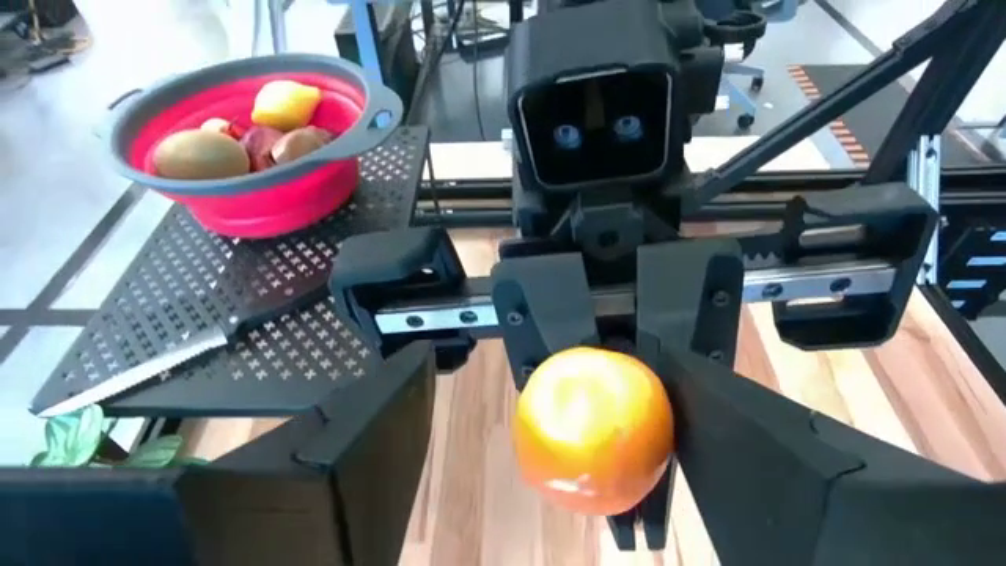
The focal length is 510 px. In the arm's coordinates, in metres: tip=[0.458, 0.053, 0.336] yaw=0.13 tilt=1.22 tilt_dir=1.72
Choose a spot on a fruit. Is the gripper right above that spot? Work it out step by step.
Fruit: pixel (596, 428)
Spot straight below the gripper: (553, 376)
Error right in the picture ~ 0.006 m
Error up in the picture ~ -0.020 m
Picture right, in the arm's axes = (cos(yaw), sin(yaw)) = (cos(0.13), sin(0.13)) = (0.992, 0.130)
Picture up, in the arm's axes = (-sin(yaw), cos(yaw)) = (-0.130, 0.992)
Move = error right * picture right + error up * picture up = 0.006 * (0.992, 0.130) + (-0.020) * (-0.130, 0.992) = (0.009, -0.019) m
Goal = tip + move = (0.458, 0.053) + (0.009, -0.019) = (0.467, 0.034) m
Distance to move = sqrt(0.009**2 + (-0.019)**2) = 0.021 m
Lined up (within 0.02 m)? 0.021 >= 0.02, so no
